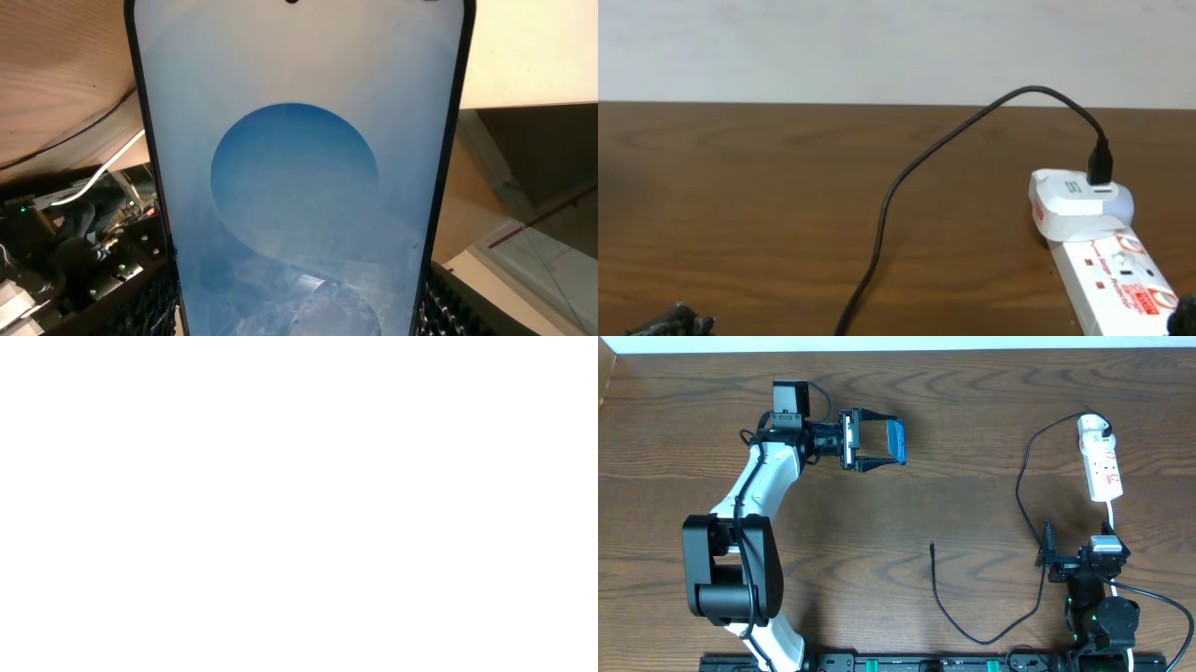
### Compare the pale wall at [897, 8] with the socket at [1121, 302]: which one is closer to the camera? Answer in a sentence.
The socket is closer.

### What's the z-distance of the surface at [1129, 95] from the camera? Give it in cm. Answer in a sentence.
The surface at [1129, 95] sits about 61.1 cm away.

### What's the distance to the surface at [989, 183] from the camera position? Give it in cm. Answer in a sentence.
The surface at [989, 183] sits about 45.2 cm away.

